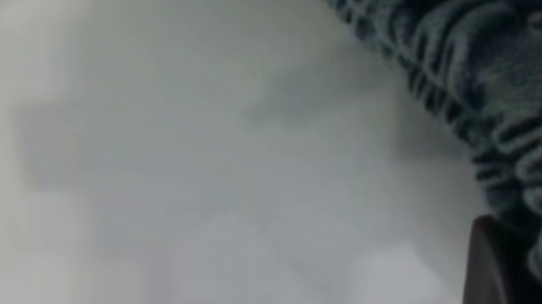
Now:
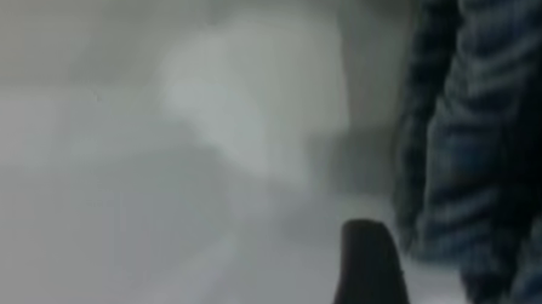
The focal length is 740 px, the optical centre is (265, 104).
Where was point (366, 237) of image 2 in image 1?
on the gripper
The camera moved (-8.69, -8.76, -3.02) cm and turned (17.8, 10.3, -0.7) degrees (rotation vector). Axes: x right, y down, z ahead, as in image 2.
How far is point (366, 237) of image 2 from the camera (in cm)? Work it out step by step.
Same point in image 1: it moves with the camera, so can't triangulate
Depth by eye ≈ 11.7 cm
